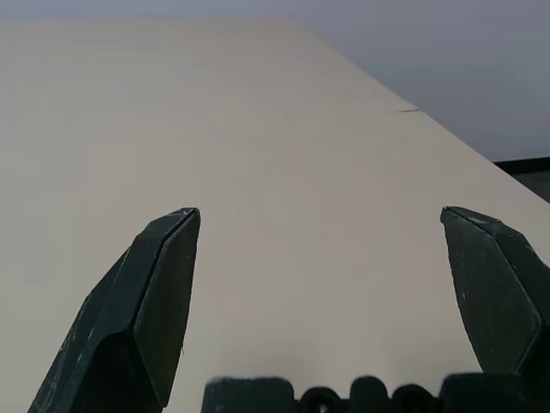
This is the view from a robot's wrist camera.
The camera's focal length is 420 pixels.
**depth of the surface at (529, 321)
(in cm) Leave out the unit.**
7.6

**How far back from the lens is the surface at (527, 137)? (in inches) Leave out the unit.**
53.9

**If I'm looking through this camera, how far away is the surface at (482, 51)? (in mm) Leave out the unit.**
1129

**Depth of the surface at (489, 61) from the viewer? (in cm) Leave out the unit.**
115.5

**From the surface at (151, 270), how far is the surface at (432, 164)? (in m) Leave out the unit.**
0.295

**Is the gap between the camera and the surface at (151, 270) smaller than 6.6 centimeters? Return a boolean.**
False

